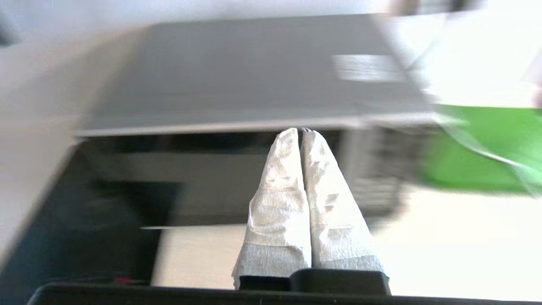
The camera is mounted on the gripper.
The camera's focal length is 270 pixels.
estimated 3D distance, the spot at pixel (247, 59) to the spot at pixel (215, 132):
0.141 m
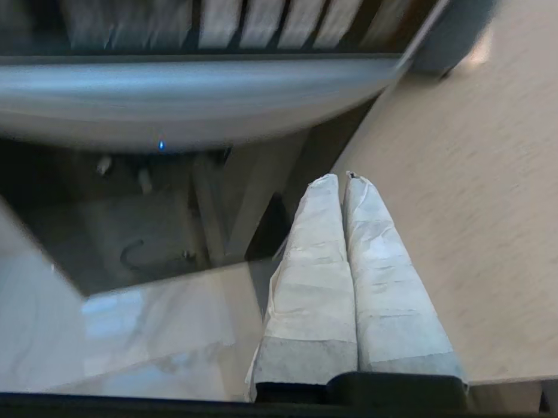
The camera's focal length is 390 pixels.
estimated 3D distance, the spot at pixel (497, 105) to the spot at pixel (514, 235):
0.075 m
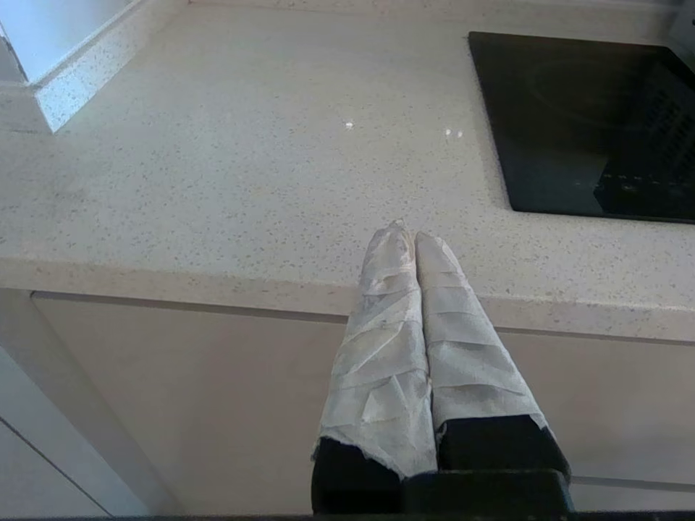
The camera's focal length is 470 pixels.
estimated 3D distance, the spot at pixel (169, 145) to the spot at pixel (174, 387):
0.267 m
